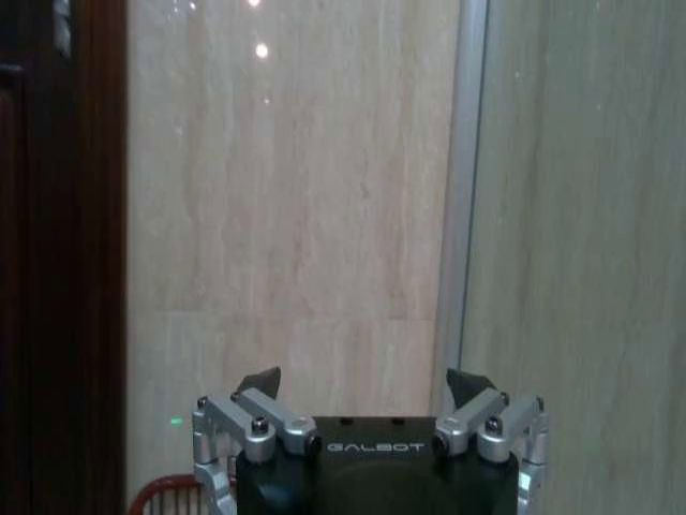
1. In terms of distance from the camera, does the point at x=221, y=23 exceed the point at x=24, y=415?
no
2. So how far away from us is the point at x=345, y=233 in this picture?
55.3 centimeters
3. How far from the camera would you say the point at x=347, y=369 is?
57.1 centimeters
